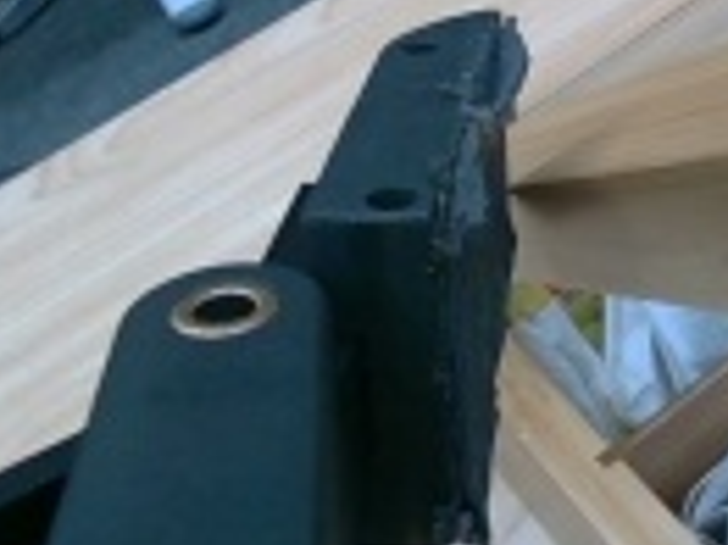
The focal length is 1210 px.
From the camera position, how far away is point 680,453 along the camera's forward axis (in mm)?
217

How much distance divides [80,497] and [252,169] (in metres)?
0.366

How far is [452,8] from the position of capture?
0.449m

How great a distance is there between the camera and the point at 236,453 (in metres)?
0.067

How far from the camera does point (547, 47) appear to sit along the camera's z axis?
414 millimetres

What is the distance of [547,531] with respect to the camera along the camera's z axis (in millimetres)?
294

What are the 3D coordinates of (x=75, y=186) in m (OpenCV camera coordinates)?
(-0.099, -0.032, 0.460)

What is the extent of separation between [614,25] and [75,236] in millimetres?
197

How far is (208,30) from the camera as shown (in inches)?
69.14

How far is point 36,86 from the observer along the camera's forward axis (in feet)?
5.953

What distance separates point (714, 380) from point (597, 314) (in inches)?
1.86

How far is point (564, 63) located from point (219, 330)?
0.344 metres

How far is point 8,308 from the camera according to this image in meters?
0.428

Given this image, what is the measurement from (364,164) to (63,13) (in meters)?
1.928

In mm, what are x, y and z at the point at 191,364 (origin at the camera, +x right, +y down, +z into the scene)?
(-9, 5, 75)

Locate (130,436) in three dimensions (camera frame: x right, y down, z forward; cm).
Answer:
(-1.2, 0.9, 7.0)

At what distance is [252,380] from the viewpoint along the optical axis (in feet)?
0.239
